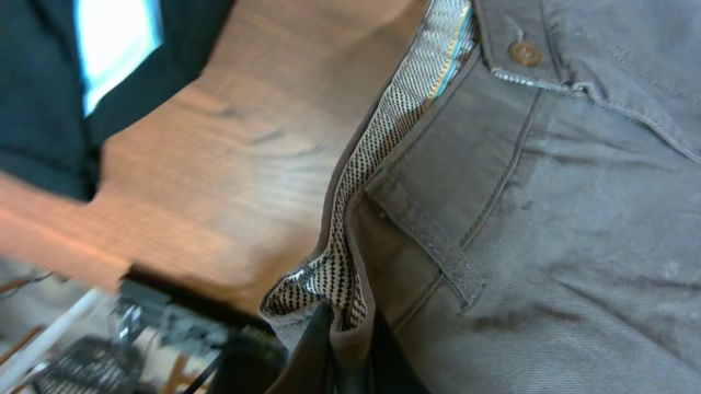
<question>Which is the far one, the spot at pixel x=25, y=328 or the spot at pixel x=200, y=135?
A: the spot at pixel x=200, y=135 B: the spot at pixel x=25, y=328</question>
<answer>B: the spot at pixel x=25, y=328</answer>
<question>please estimate depth for the spot at pixel x=647, y=349
A: 0.315 metres B: 0.156 metres C: 0.110 metres D: 0.222 metres</question>
<answer>D: 0.222 metres</answer>
<question>I want to know how far the spot at pixel x=27, y=229 is from the camera.
A: 0.347 metres B: 0.213 metres</question>
<answer>A: 0.347 metres</answer>
<question>Estimate how far the spot at pixel x=25, y=328 lies from the spot at pixel x=397, y=50 in the physical scene.
A: 1.749 metres B: 2.525 metres C: 3.646 metres</question>
<answer>B: 2.525 metres</answer>
<question>The spot at pixel x=136, y=239: how much farther than the spot at pixel x=292, y=201?
A: 0.177 metres B: 0.045 metres C: 0.089 metres</question>
<answer>B: 0.045 metres</answer>
<question>the spot at pixel x=397, y=50 further than 0.11 metres from cam
A: Yes B: No</question>
<answer>A: Yes</answer>
<question>how far away is the spot at pixel x=647, y=349 from the spot at pixel x=136, y=239
A: 0.410 metres B: 0.216 metres</question>
<answer>A: 0.410 metres</answer>
